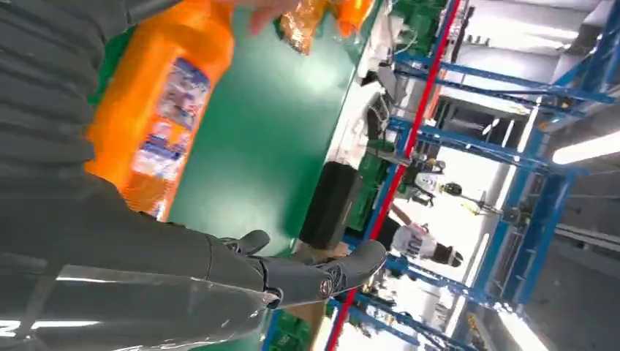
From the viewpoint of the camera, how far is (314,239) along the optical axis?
87.3 centimetres

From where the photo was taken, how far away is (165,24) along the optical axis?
9.74 inches

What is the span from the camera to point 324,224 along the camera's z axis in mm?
871
